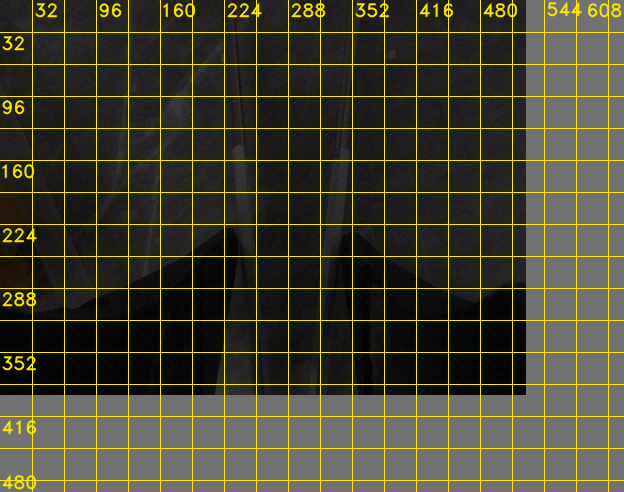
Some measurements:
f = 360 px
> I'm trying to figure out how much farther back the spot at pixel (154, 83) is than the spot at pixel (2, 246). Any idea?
Roughly 3.7 centimetres.
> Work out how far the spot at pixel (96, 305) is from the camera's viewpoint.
About 8.0 centimetres.
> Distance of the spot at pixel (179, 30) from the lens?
The depth is 17.9 centimetres.
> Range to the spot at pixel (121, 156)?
The camera is 17.6 centimetres from the spot at pixel (121, 156).
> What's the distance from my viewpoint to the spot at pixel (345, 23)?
Looks like 16.5 centimetres.
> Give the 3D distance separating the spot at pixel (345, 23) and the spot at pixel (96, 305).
My estimate is 15.4 centimetres.
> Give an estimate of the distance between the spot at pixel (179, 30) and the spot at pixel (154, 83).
roughly 2.9 centimetres
